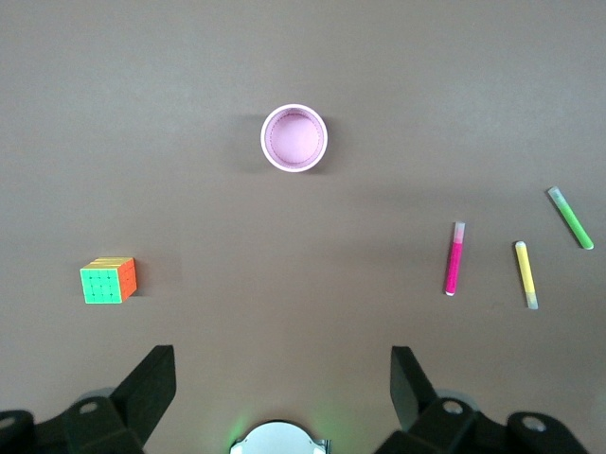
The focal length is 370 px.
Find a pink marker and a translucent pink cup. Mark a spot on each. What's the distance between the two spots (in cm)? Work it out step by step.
Pink marker: at (459, 227), depth ≈ 62.2 cm
Translucent pink cup: at (294, 131), depth ≈ 57.8 cm
Gap in the image plane ≈ 31.8 cm
Depth gap = 62.2 - 57.8 = 4.4 cm
Straight-line distance = √(gap in the image plane² + depth gap²) = √(31.8² + 4.4²) = 32.1 cm
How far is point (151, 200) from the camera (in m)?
0.609
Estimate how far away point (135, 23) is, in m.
0.545
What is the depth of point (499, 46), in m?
0.559
